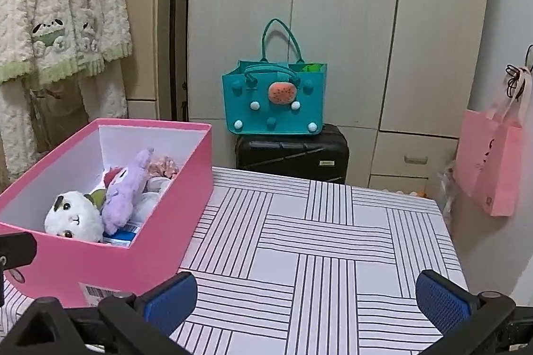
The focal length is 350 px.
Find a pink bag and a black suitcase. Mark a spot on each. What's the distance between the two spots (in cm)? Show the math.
Pink bag: at (491, 165), depth ~ 92.6 cm
Black suitcase: at (293, 153), depth ~ 107.1 cm
Offset across the image ~ 57.8 cm
Depth offset = 107.1 - 92.6 = 14.5 cm
Straight-line distance = sqrt(offset across the image**2 + depth offset**2) = sqrt(57.8**2 + 14.5**2) = 59.6 cm
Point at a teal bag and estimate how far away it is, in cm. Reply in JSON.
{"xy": [274, 99], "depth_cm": 98.5}
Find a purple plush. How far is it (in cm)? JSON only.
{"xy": [125, 193], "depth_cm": 39.2}
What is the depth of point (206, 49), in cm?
110.1
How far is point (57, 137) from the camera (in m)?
1.300
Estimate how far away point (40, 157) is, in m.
0.924
